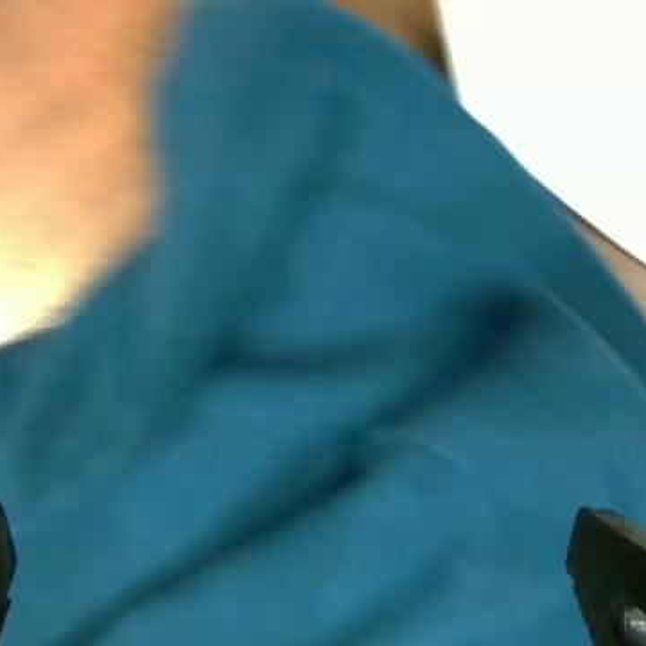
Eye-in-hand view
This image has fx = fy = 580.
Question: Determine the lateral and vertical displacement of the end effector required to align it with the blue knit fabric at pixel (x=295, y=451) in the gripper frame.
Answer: left by 0.1 inches, then down by 2.3 inches

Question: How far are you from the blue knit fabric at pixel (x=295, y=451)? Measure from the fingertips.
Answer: 4.5 inches

